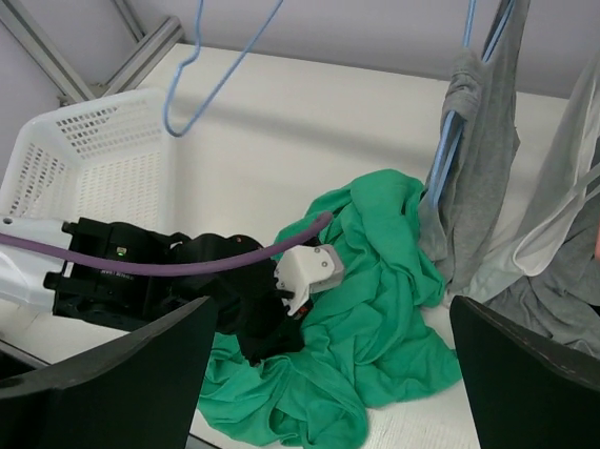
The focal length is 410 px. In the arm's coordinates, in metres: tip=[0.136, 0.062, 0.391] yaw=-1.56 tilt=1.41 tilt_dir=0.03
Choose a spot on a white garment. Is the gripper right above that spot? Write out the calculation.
White garment: pixel (559, 197)
Spot straight below the gripper: (376, 437)
Offset right in the picture ≈ 0.184 m
Offset up in the picture ≈ 0.175 m
Picture right, in the arm's axes = (cos(yaw), sin(yaw)) = (cos(-1.56), sin(-1.56)) = (0.011, -1.000)
Picture up, in the arm's axes = (-sin(yaw), cos(yaw)) = (1.000, 0.011)
Move = offset right × picture right + offset up × picture up = 0.184 × (0.011, -1.000) + 0.175 × (1.000, 0.011) = (0.177, -0.182) m
New position = tip + move = (0.136, 0.062) + (0.177, -0.182) = (0.313, -0.120) m
Distance to move = √(0.177² + (-0.182)²) = 0.254 m
Lined up (within 0.02 m)? 0.254 ≥ 0.02, so no
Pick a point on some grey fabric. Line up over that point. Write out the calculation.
Grey fabric: pixel (456, 230)
Spot straight below the gripper: (376, 437)
Offset right in the picture ≈ 0.115 m
Offset up in the picture ≈ 0.230 m
Picture right, in the arm's axes = (cos(yaw), sin(yaw)) = (cos(-1.56), sin(-1.56)) = (0.011, -1.000)
Picture up, in the arm's axes = (-sin(yaw), cos(yaw)) = (1.000, 0.011)
Move = offset right × picture right + offset up × picture up = 0.115 × (0.011, -1.000) + 0.230 × (1.000, 0.011) = (0.231, -0.112) m
New position = tip + move = (0.136, 0.062) + (0.231, -0.112) = (0.367, -0.050) m
Distance to move = √(0.231² + (-0.112)²) = 0.257 m
Lined up already (within 0.02 m)? 0.257 ≥ 0.02, so no
